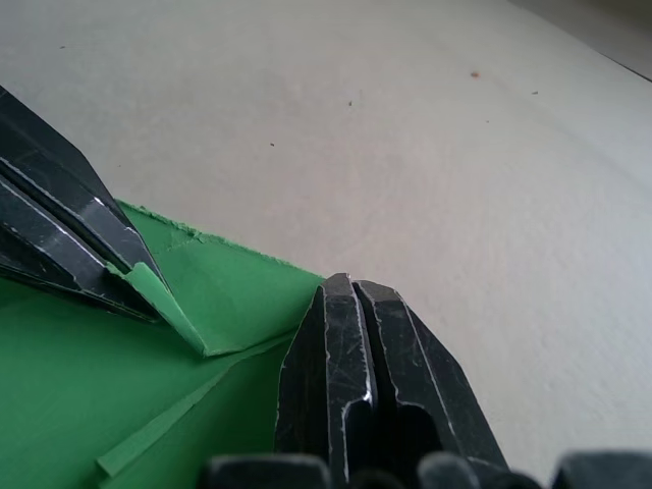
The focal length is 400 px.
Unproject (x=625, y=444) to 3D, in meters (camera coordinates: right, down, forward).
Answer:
(0.070, 0.047, 0.092)

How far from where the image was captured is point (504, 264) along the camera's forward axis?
0.375 ft

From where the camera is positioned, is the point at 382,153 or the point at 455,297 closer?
the point at 455,297

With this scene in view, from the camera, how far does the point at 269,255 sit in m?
0.113

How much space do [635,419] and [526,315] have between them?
0.033m

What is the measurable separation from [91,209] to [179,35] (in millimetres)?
107

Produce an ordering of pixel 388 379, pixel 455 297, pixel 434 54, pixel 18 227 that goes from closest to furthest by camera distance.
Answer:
pixel 388 379, pixel 18 227, pixel 455 297, pixel 434 54

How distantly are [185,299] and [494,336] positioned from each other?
0.081 meters

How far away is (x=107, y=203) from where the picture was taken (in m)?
0.094

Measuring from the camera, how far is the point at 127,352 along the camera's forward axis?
0.095m

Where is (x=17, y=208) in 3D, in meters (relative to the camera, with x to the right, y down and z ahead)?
(-0.066, -0.007, 0.084)

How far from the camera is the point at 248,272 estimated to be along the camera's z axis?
0.110 metres

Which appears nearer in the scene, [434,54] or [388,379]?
[388,379]

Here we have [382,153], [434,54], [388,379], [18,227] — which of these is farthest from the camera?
[434,54]

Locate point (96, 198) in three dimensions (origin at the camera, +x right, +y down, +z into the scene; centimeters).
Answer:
(-5.4, -1.0, 9.3)

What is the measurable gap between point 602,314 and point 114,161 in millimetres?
153

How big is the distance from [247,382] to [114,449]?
3.0 centimetres

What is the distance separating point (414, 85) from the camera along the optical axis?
0.153 metres

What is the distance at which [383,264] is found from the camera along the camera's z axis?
0.113 m

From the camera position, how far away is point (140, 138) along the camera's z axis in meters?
0.135

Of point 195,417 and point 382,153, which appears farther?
point 382,153

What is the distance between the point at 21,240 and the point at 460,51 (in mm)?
167

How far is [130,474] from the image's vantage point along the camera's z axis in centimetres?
8.1
